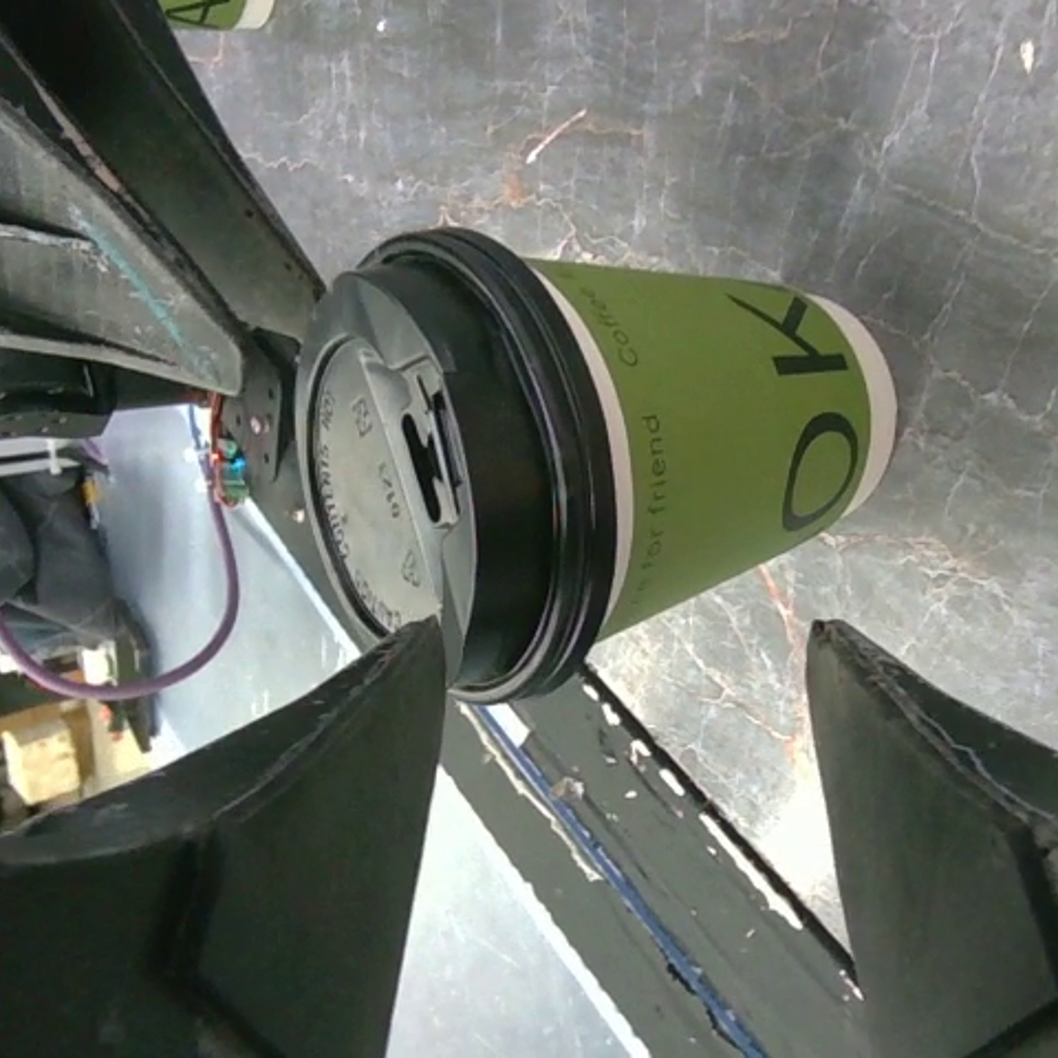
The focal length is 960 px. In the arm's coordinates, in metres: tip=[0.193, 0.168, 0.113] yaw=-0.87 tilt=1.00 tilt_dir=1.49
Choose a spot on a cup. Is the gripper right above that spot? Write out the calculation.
Cup: pixel (589, 430)
Going straight down, the gripper lands at: (973, 525)
Gap right in the image ≈ -0.010 m
Gap up in the image ≈ 0.032 m
Image right, in the arm's axes = (cos(yaw), sin(yaw)) = (cos(-0.87), sin(-0.87)) = (0.645, -0.764)
Image up, in the arm's axes = (-sin(yaw), cos(yaw)) = (0.764, 0.645)
Move = gap right × image right + gap up × image up = -0.010 × (0.645, -0.764) + 0.032 × (0.764, 0.645) = (0.018, 0.028) m
New position = tip + move = (0.193, 0.168) + (0.018, 0.028) = (0.211, 0.196) m
Distance to move = √(0.018² + 0.028²) = 0.033 m
Lined up (within 0.02 m)? 0.033 ≥ 0.02, so no
